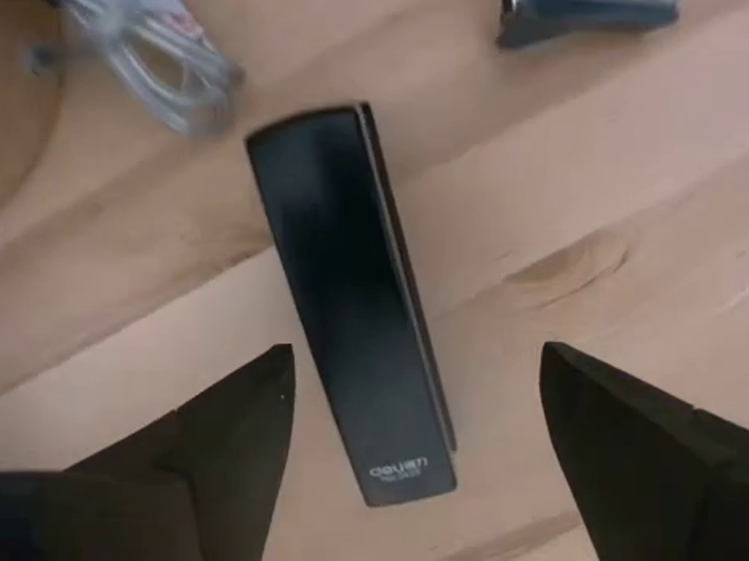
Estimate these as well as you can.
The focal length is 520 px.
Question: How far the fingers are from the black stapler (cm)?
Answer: Looks like 2.8 centimetres.

